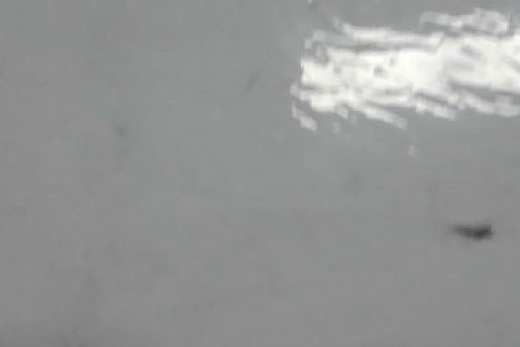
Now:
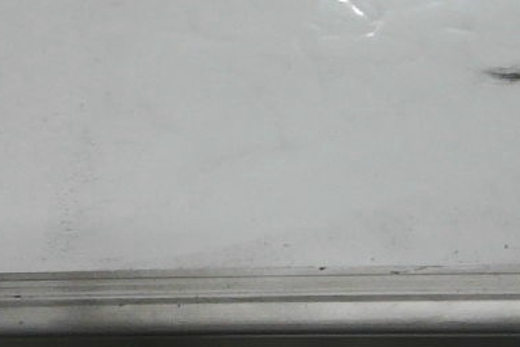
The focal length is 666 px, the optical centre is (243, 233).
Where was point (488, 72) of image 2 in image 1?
[456, 229]
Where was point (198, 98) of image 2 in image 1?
[196, 243]
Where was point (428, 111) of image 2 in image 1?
[403, 259]
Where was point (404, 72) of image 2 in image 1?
[380, 224]
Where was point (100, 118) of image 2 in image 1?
[107, 260]
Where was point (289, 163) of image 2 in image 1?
[278, 303]
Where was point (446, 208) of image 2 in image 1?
out of view
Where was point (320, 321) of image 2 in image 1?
out of view
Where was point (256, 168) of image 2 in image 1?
[248, 308]
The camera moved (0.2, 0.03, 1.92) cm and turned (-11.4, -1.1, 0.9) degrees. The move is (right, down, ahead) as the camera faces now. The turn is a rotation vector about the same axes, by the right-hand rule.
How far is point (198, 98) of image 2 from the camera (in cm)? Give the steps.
Match in image 1: (196, 243)
Lens distortion: small
Corrected for the turn = (196, 243) rotated by (11.4, 1.1, -0.9) degrees = (207, 110)
Parallax in y = 110 − 98 = 12 px
Pixels from centre = 110 − 233 = -123 px
Depth = (focal length × move down − pixels from centre × move ahead) / parallax = (666 × 0.03 − (-123) × 1.92) / 12 = (19.98 − (-236.16)) / 12 = 256.14 / 12 = 21.3 cm
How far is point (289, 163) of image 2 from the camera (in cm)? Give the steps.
Match in image 1: (278, 303)
Lens distortion: small
Corrected for the turn = (278, 303) rotated by (11.4, 1.1, -0.9) degrees = (291, 169)
Parallax in y = 169 − 163 = 6 px, too small to triangulate
Depth by eye ≈ 21.4 cm
